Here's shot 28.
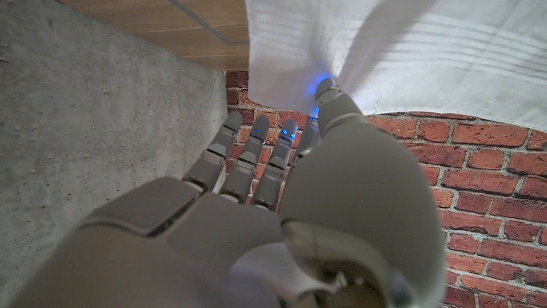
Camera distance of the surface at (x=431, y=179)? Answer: 633 millimetres
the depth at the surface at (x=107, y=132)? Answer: 446 millimetres
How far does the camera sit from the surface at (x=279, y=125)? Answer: 735 millimetres
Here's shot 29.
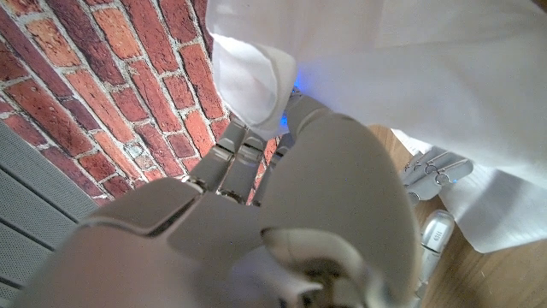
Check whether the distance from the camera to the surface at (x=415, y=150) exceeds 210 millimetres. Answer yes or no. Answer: yes
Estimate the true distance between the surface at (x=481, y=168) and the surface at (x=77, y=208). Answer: 1821 millimetres
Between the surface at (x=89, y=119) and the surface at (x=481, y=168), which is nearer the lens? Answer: the surface at (x=481, y=168)
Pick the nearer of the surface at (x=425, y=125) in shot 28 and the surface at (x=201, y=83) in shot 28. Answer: the surface at (x=425, y=125) in shot 28
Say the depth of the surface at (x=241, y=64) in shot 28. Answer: 669 millimetres
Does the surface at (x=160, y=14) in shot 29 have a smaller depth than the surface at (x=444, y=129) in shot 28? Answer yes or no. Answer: yes
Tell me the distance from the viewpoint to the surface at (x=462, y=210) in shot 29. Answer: 220 millimetres
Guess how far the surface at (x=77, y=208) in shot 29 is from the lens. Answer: 1216 millimetres
